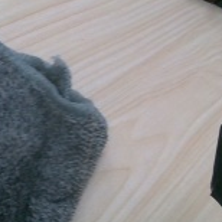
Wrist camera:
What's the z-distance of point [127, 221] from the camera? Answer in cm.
18.2 cm.
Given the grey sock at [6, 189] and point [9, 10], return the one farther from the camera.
Point [9, 10] is further away.
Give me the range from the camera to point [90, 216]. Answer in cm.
17.5 cm from the camera.
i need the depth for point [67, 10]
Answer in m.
Roughly 0.250 m from the viewpoint.
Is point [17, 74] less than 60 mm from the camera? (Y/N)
N
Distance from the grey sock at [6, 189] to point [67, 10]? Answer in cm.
My estimate is 16.7 cm.
